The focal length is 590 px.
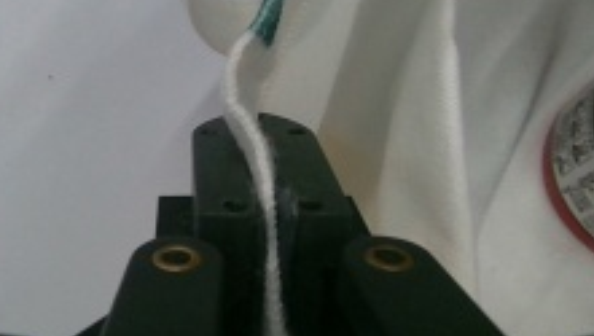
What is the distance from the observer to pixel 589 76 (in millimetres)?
210

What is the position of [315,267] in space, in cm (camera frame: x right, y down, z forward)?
(0.2, 1.4, 8.4)

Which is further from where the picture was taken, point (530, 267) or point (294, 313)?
point (530, 267)

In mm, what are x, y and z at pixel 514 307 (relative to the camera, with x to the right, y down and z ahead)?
(62, 40, 186)

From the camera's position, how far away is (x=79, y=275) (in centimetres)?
18.7

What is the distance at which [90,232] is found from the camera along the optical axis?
19.2cm

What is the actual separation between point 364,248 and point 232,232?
0.71 inches

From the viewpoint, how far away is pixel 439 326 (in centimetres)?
6.6

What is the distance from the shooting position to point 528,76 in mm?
199

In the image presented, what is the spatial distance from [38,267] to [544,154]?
0.168m

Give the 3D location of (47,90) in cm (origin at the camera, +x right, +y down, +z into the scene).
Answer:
(-9.5, -2.9, 20.8)

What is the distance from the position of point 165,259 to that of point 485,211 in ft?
0.457

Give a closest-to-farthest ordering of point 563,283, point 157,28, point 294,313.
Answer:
point 294,313, point 563,283, point 157,28

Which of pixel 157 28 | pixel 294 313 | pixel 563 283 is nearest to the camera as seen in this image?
pixel 294 313

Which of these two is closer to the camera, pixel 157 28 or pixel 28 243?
pixel 28 243

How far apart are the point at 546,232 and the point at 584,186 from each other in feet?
0.076

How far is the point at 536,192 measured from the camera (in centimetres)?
19.7

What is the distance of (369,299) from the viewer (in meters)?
0.069

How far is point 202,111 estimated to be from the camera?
0.207 m

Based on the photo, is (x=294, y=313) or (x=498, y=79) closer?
(x=294, y=313)

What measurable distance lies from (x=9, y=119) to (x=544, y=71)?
187 millimetres

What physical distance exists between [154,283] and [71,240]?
0.137m

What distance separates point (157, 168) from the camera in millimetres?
199
